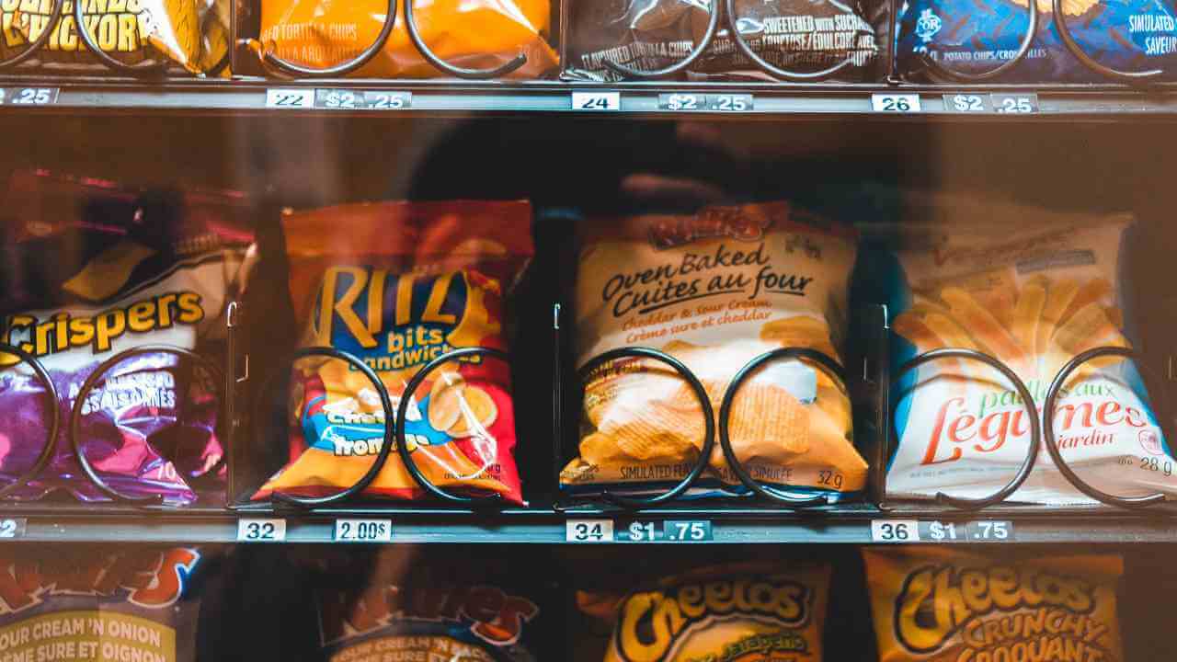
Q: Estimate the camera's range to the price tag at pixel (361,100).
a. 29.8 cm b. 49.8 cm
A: b
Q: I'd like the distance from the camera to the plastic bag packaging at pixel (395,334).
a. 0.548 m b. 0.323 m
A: a
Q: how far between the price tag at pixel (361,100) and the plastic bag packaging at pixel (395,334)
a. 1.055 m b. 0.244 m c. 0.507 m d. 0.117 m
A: d
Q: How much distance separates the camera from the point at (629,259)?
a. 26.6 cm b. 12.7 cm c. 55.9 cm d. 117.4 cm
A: c
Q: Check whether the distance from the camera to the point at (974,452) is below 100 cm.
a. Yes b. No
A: a
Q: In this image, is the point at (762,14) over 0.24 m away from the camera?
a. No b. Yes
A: b
